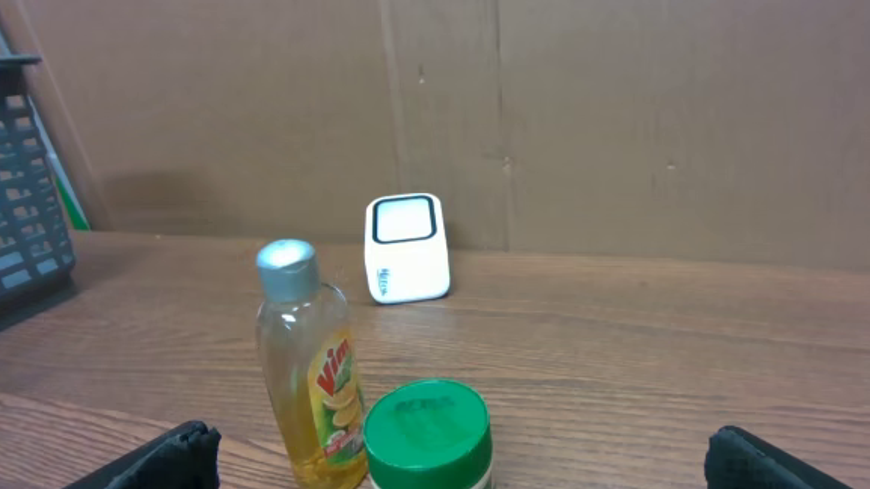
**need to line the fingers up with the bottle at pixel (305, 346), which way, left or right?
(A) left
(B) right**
A

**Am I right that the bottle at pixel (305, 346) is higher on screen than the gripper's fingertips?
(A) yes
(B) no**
A

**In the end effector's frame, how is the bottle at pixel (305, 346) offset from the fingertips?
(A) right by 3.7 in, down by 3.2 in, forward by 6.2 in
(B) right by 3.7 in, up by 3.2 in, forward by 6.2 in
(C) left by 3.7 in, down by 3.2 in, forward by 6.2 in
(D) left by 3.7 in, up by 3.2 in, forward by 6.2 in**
C

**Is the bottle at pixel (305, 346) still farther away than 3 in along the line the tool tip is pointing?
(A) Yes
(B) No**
A

